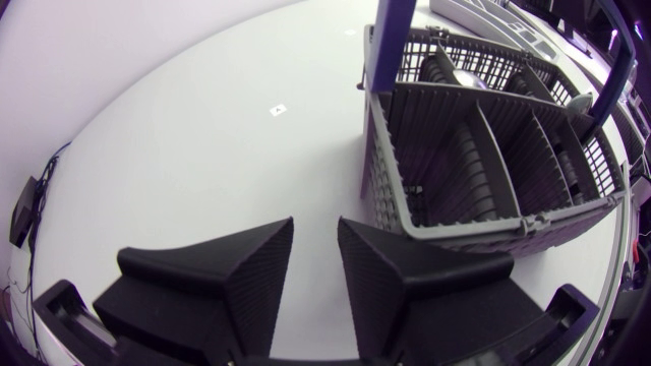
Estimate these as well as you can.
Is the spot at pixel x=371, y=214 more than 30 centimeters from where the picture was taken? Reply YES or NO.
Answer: NO.
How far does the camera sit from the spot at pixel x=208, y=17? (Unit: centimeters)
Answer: About 42.9 centimeters.
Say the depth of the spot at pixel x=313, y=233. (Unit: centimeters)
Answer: About 18.7 centimeters.
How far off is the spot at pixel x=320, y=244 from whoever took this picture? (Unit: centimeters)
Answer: About 18.1 centimeters.
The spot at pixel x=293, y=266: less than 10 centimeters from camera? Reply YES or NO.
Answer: NO.
